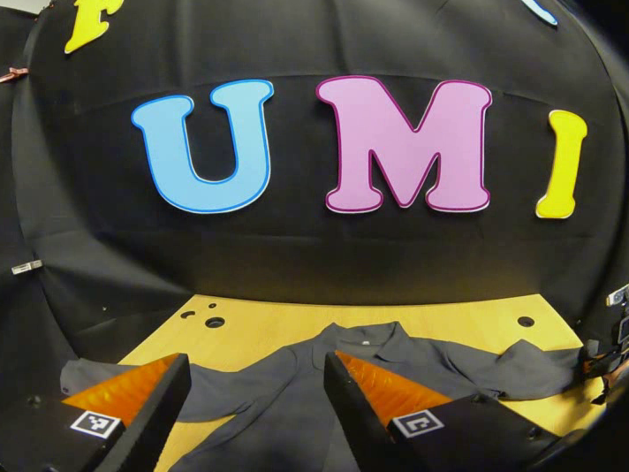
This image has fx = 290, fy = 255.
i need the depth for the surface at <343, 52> Close to 44.1 centimetres.
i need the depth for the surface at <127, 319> Close to 74.8 centimetres.
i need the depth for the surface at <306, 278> Close to 70.1 centimetres.
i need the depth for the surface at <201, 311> Close to 72.1 centimetres.
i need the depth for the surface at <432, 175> Close to 53.5 centimetres.
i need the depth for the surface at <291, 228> Close to 62.1 centimetres.
